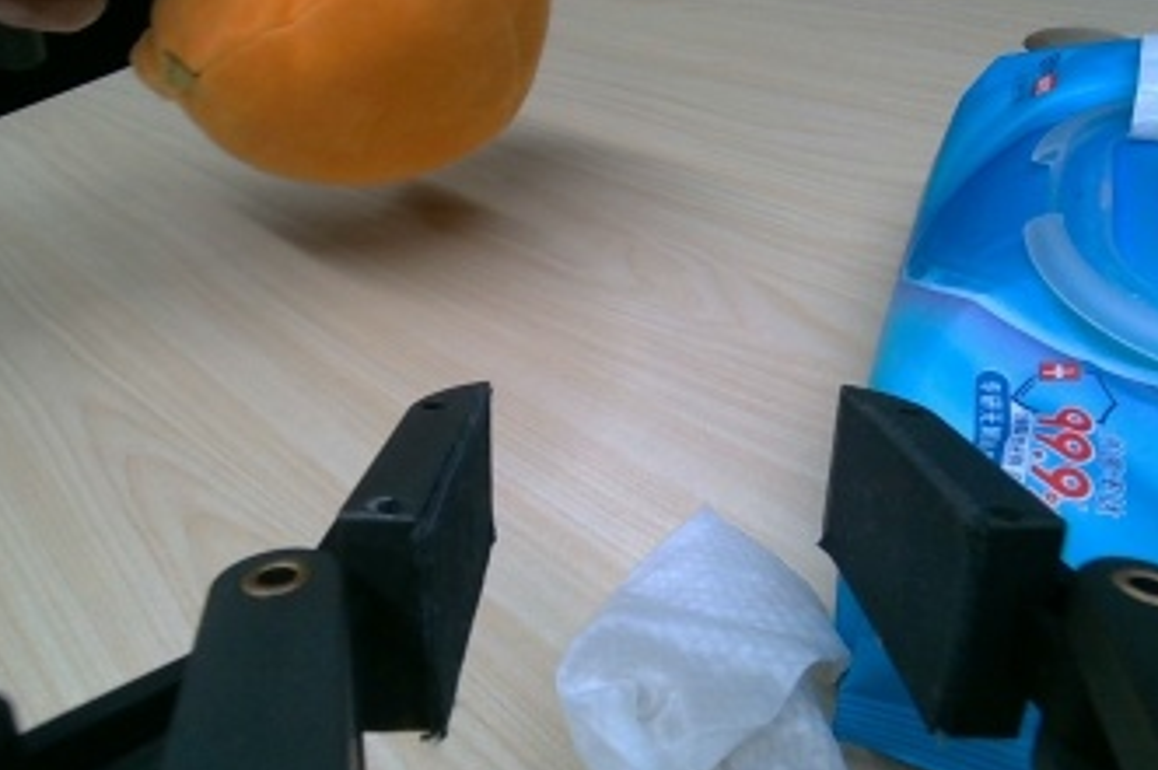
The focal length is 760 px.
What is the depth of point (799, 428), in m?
0.224
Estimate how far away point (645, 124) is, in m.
0.380
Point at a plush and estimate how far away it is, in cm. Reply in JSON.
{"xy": [355, 61], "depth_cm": 23.1}
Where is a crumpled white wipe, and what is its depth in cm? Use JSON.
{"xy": [704, 663], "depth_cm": 14.3}
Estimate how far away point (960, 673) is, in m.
0.074
